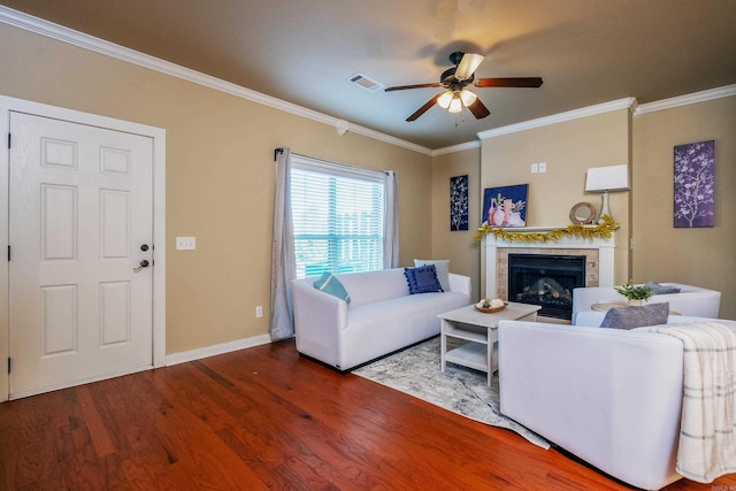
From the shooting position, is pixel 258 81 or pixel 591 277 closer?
pixel 258 81

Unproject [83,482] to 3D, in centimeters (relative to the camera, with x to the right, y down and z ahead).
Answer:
(-135, 112, 158)

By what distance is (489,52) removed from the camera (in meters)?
2.81

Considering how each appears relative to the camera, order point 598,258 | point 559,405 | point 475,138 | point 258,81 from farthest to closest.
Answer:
point 475,138 → point 598,258 → point 258,81 → point 559,405

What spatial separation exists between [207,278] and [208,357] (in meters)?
0.76

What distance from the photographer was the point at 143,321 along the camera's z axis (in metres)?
2.94

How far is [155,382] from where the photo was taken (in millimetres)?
2695

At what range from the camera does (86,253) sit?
2.67m

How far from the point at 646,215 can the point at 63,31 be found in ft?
19.5

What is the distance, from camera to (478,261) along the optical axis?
541cm

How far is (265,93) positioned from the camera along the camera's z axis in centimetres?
366

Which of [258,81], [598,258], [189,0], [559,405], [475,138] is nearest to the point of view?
[559,405]

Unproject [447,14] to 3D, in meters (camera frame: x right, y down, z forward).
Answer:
(0.56, -1.62, 2.34)

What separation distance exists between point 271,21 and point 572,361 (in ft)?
9.51

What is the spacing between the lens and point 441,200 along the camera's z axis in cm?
596

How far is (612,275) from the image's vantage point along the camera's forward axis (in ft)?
12.9

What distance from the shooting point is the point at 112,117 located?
2764mm

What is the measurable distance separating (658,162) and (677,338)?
3566mm

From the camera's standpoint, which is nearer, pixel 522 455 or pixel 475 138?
pixel 522 455

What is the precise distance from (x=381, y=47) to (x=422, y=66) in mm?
489

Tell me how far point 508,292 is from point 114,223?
4612 mm

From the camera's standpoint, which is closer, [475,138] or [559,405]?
[559,405]

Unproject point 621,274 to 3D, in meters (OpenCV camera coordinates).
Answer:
(2.98, 0.34, 3.94)
